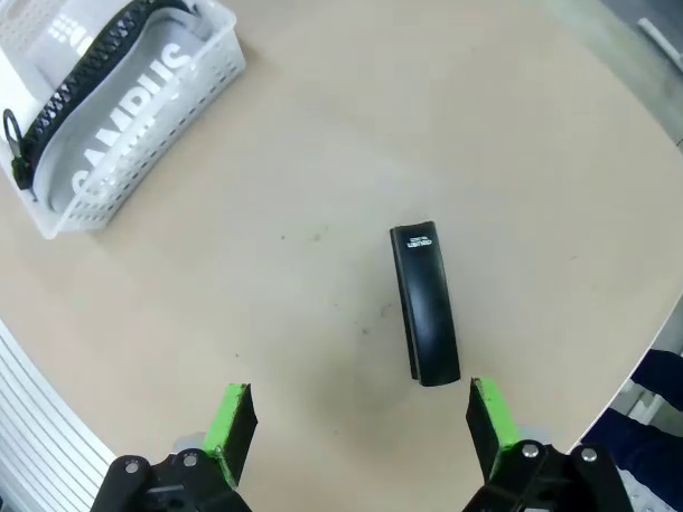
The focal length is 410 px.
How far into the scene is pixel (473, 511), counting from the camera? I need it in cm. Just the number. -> 8.1
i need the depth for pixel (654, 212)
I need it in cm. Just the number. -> 29.2
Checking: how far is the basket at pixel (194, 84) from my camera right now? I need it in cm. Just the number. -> 27.7
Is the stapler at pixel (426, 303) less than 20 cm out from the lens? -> No.
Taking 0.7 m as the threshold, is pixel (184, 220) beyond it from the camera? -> No.
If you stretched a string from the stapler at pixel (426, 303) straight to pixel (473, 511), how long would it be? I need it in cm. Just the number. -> 18.7
